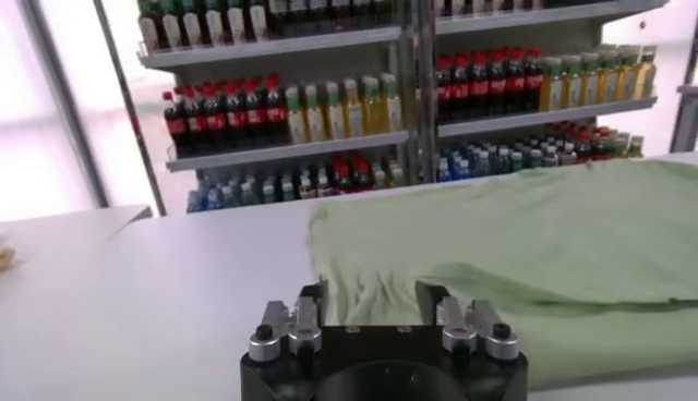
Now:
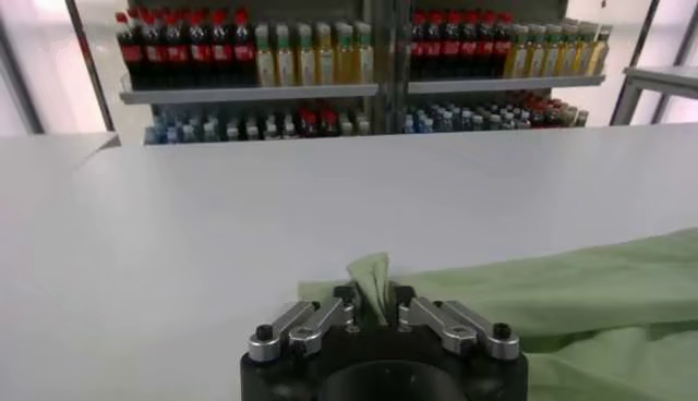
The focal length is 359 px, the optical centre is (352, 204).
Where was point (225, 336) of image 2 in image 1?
out of view
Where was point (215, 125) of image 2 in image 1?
[252, 184]
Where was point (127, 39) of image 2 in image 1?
[171, 114]
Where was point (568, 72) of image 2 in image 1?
[612, 98]
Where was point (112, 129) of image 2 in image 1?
[159, 196]
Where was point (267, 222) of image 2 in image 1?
[273, 295]
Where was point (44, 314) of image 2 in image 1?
out of view
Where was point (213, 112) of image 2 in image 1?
[250, 172]
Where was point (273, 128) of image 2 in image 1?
[307, 182]
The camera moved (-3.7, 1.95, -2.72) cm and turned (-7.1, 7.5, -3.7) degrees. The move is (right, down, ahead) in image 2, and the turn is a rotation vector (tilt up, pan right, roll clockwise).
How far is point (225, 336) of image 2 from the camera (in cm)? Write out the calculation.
In image 1: out of view, so can't triangulate
Depth ≈ 23.9 cm
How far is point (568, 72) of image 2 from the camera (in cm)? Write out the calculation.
In image 1: (612, 98)
Lens distortion: small
Without the rotation = (612, 98) rotated by (7.1, -7.5, 3.7) degrees = (562, 74)
Disparity in x = 562 - 568 = -6 px, too small to triangulate
Depth ≈ 141.7 cm
